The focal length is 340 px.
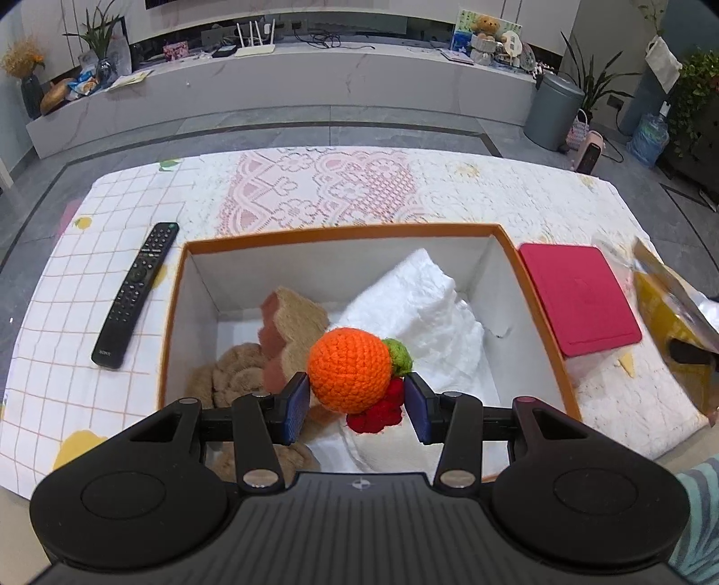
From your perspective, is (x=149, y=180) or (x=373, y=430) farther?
(x=149, y=180)

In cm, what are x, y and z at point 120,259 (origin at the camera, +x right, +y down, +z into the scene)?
(-33.5, -5.7, 38.0)

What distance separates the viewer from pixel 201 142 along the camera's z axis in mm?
1260

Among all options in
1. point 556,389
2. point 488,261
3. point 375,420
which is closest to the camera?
point 375,420

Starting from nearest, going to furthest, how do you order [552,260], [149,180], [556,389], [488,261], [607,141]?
[556,389] < [552,260] < [488,261] < [149,180] < [607,141]

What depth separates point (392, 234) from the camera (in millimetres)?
286

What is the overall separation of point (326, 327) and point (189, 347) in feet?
0.395

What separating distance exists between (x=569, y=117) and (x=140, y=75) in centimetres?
221.4

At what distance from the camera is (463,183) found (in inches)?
20.15

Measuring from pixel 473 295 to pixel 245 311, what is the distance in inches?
9.79

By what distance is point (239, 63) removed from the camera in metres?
1.213

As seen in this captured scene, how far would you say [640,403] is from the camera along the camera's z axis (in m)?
0.312

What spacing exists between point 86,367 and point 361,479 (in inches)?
15.69

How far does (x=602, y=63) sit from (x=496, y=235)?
6.994ft

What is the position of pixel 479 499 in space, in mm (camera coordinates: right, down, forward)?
(23, 38, 54)

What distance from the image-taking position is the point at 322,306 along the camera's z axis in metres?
0.345

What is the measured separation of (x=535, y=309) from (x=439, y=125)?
1.471 metres

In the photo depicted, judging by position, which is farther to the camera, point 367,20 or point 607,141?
point 607,141

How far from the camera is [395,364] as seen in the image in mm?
154

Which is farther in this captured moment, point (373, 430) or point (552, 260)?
point (552, 260)

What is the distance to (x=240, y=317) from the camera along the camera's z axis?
13.46 inches

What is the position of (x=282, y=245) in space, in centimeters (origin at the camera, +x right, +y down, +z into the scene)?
(-6.6, -4.7, 27.7)

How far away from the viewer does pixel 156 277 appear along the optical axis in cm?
36.8
